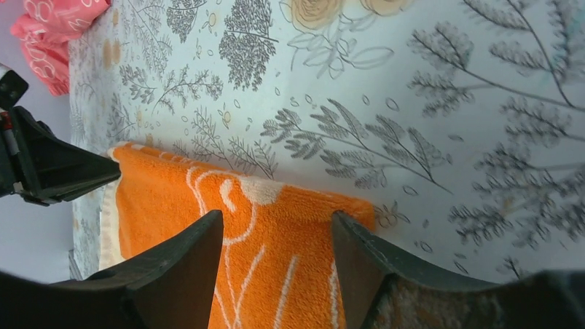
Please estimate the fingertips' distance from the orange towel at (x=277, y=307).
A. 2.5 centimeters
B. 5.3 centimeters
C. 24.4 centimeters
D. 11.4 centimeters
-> B
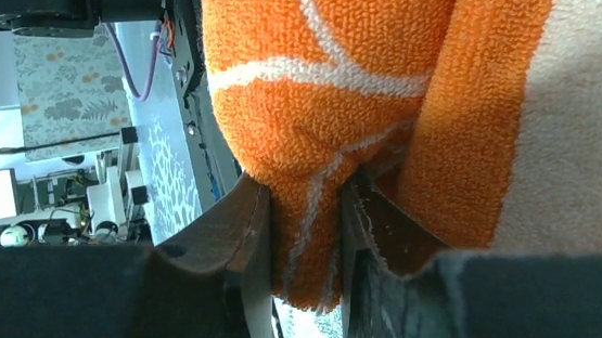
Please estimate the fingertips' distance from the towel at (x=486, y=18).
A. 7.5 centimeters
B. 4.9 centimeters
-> A
